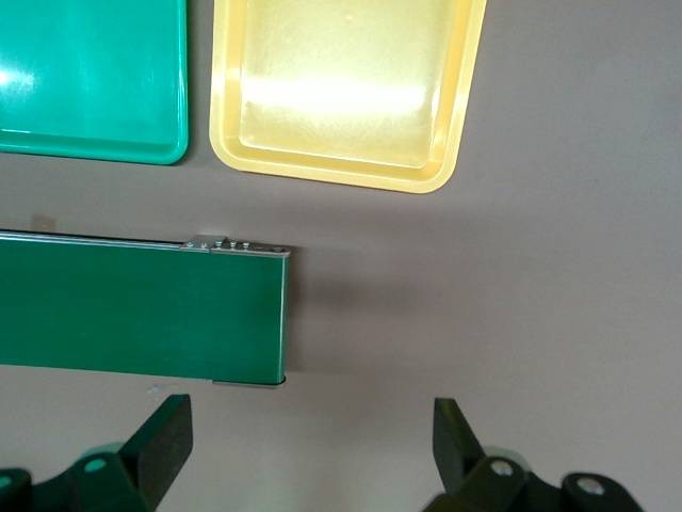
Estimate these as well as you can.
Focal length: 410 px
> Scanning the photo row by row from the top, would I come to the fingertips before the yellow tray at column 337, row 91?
no
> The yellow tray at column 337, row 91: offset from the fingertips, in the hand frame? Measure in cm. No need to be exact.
1 centimetre right, 21 centimetres up and 31 centimetres forward
